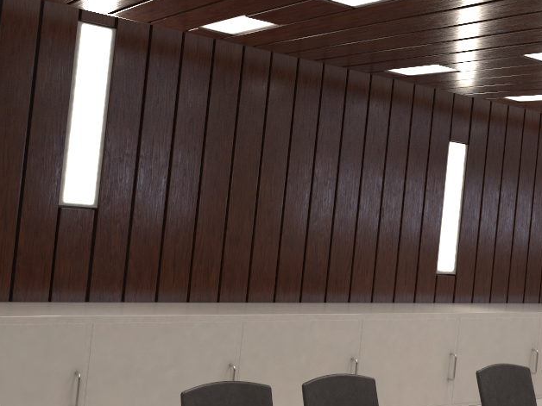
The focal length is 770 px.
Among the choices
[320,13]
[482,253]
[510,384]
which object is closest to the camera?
[320,13]

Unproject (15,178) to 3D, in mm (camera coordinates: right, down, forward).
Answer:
(-1401, -138, 4196)

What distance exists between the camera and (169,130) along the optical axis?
469 centimetres

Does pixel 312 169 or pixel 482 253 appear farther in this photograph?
pixel 482 253

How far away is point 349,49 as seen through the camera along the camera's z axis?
4171 millimetres

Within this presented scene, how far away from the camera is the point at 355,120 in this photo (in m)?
5.50

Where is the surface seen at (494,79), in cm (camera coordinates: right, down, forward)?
(137, -76, 467)

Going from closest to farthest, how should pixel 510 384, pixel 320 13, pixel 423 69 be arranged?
pixel 320 13
pixel 510 384
pixel 423 69

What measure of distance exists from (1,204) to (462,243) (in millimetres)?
3657

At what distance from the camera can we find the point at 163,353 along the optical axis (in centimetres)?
431

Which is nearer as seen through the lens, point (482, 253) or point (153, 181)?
point (153, 181)

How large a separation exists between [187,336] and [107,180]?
1.02 meters

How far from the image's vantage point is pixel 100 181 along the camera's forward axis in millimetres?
4483

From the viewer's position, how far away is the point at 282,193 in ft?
17.0

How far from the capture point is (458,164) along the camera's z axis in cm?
615

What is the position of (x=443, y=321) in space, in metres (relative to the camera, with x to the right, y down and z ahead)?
(1.24, 0.86, 5.55)

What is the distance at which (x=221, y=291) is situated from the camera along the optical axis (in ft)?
16.3

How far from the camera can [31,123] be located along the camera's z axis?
4221 mm

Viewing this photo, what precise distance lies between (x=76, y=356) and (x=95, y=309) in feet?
1.08

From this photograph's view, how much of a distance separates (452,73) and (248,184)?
1.48 m

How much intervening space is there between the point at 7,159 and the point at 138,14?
110 cm

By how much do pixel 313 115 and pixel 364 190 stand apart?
71cm

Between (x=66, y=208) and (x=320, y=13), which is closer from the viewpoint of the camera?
(x=320, y=13)
